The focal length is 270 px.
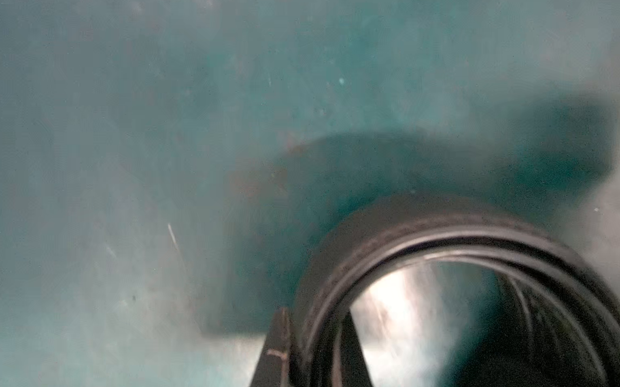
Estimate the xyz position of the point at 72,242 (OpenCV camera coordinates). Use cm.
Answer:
(-9.4, 1.8, 10.4)

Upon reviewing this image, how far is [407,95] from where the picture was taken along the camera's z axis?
99 millimetres

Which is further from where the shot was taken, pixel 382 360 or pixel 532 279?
pixel 382 360

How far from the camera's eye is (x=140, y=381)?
114mm

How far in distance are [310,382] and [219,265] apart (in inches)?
2.04

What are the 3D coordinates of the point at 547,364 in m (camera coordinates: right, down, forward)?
(0.085, 0.057, 0.105)

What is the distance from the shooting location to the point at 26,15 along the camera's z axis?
0.091 meters

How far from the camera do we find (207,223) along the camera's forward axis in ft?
0.343

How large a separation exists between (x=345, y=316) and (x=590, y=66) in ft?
0.390

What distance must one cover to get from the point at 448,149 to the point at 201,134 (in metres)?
0.092

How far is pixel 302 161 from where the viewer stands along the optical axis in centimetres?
10.2

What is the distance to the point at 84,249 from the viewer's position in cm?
10.5

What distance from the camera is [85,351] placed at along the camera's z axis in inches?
4.37

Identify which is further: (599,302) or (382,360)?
(382,360)

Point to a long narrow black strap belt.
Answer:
(459, 231)

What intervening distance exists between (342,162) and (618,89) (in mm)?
101

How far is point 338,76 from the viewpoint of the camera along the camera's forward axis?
0.320 ft
